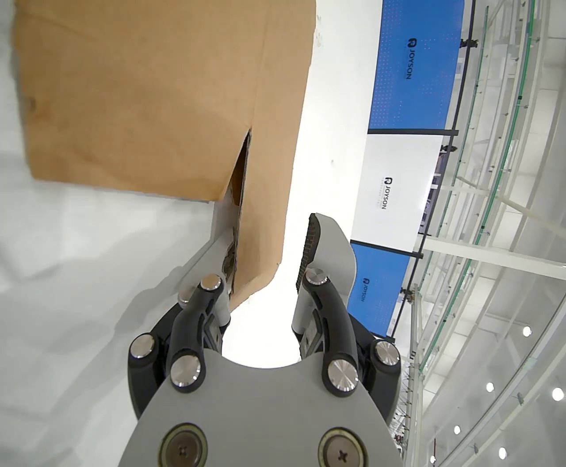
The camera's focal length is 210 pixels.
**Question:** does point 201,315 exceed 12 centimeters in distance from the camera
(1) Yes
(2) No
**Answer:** (2)

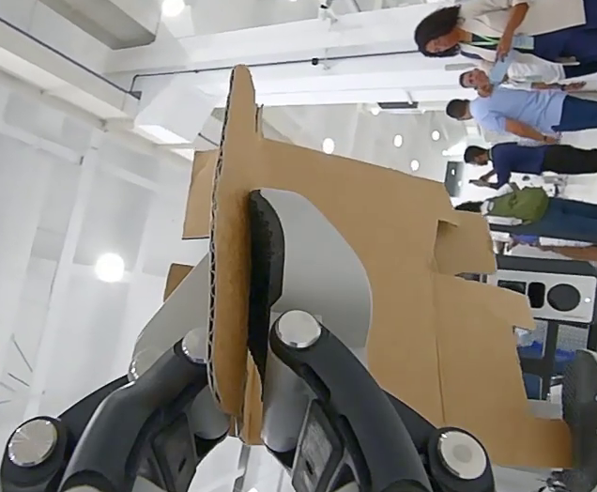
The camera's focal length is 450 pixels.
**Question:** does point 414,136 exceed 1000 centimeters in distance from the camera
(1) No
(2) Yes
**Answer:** (1)

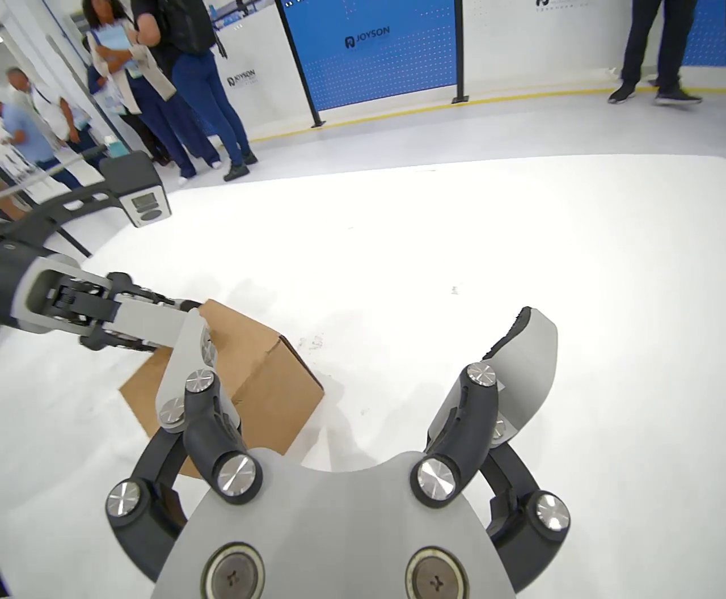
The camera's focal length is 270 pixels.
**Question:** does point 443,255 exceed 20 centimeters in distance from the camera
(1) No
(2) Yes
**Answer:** (2)

